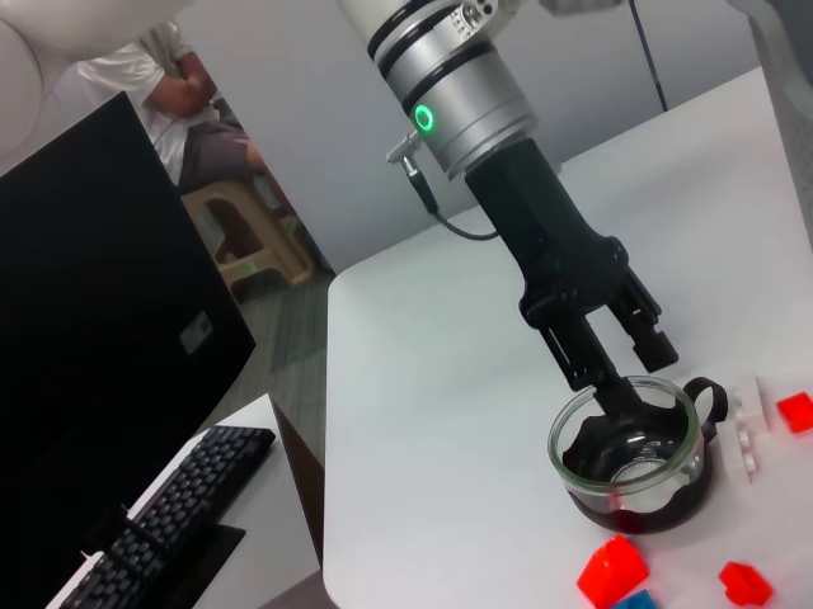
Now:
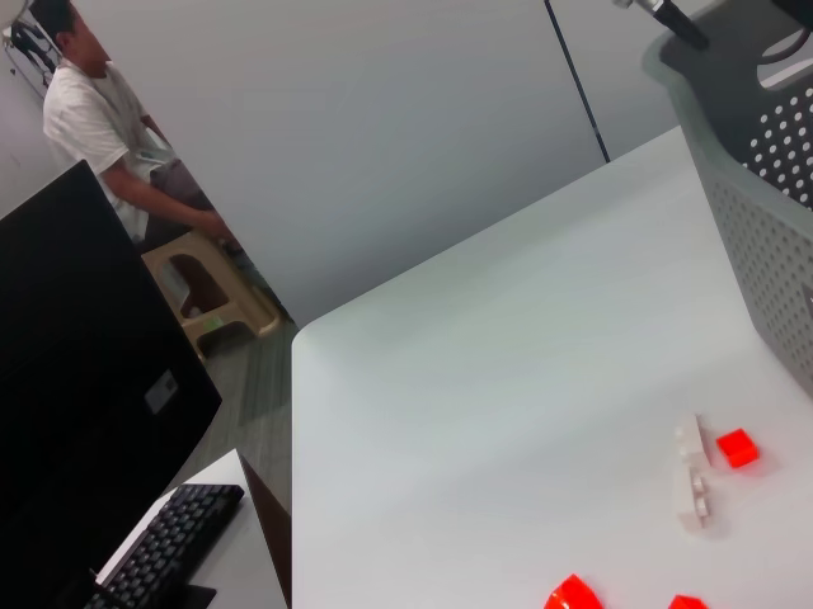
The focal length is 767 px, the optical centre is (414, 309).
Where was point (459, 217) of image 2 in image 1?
hidden
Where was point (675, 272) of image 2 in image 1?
[736, 226]
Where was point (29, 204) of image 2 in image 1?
[67, 136]
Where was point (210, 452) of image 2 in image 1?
[241, 396]
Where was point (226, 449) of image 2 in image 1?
[258, 394]
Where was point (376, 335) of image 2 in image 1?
[415, 283]
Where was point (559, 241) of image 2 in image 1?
[611, 192]
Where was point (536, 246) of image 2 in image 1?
[586, 197]
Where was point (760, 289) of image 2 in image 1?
out of view
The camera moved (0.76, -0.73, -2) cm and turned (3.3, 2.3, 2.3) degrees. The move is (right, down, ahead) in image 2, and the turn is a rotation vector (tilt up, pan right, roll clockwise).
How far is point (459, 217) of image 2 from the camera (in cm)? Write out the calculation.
In image 1: hidden, so can't triangulate
Depth by eye ≈ 81.9 cm
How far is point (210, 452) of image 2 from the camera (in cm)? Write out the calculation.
In image 1: (241, 396)
Lens distortion: small
Corrected for the turn = (241, 396) rotated by (-3.3, -2.3, -2.3) degrees = (211, 450)
Disparity in y = 450 − 452 = -2 px, too small to triangulate
Depth by eye ≈ 213.7 cm
